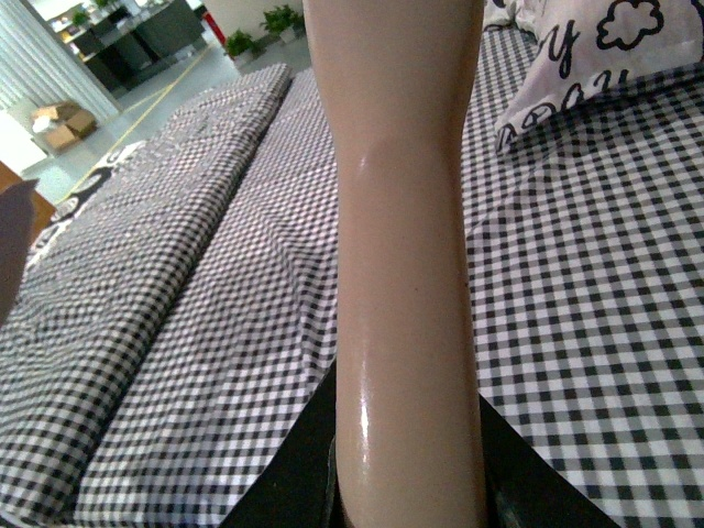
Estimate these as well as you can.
Let me check the distance from the spot at pixel (550, 263) to the folded checked blanket seen at (131, 276).
Answer: Around 73.8 cm, point to point.
Pick the nearer of the folded checked blanket seen at (131, 276) and the spot at pixel (387, 184).
Answer: Pretty sure it's the spot at pixel (387, 184).
Looking at this photo, what's the depth of the spot at pixel (550, 263)?
Answer: I'd estimate 49.9 cm.
Estimate depth: the spot at pixel (226, 241).
Answer: Somewhere near 91.4 cm.
If I'm looking through this camera, how far away is the spot at pixel (80, 392)?
Answer: It's about 66.7 cm away.
camera to the spot at pixel (443, 107) distance pls
Answer: Its depth is about 8.3 cm.
Please identify which of the spot at pixel (694, 220) and the spot at pixel (429, 254) is nearest the camera.
Answer: I'd say the spot at pixel (429, 254).
How long would a straight line from the spot at pixel (387, 184) to the spot at pixel (694, 220) be?
Answer: ~50.5 cm
